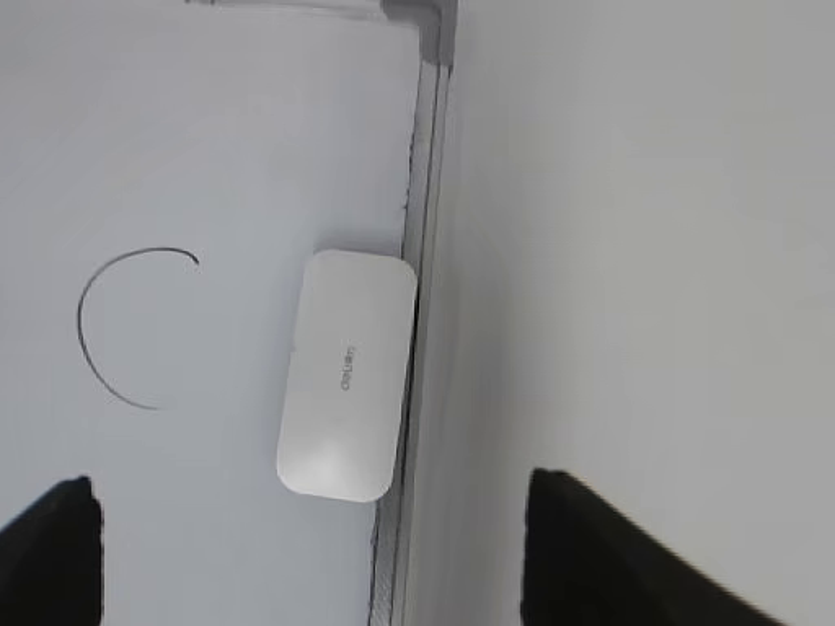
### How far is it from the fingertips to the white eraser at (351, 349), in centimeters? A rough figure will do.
30

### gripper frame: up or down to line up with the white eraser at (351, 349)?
down

